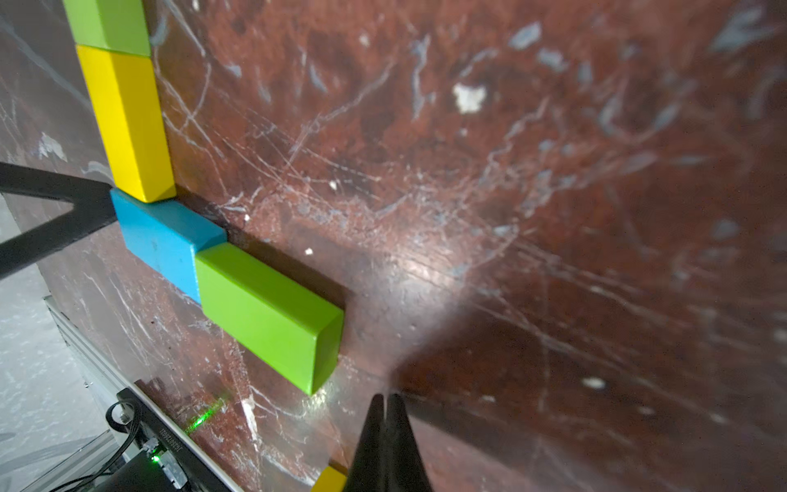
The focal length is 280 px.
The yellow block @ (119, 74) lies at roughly 3.7 inches from the camera.
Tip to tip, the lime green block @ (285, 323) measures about 2.5 inches.
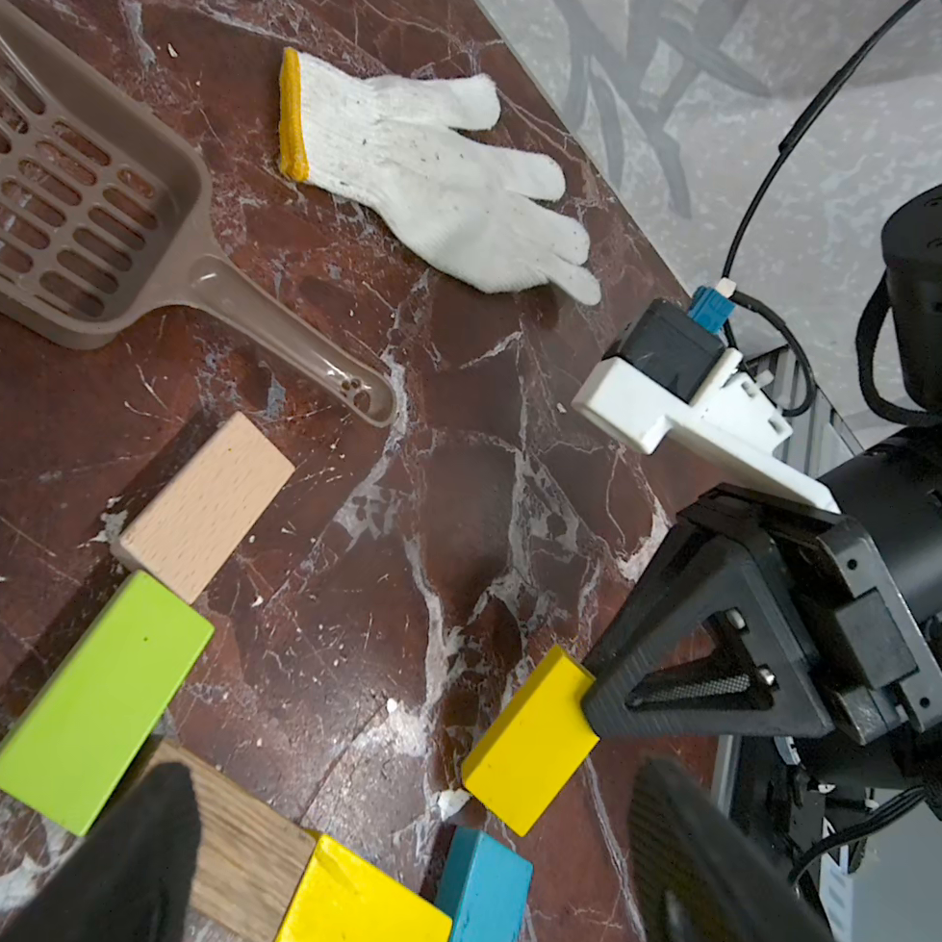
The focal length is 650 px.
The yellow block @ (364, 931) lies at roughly 8.0 inches from the camera.
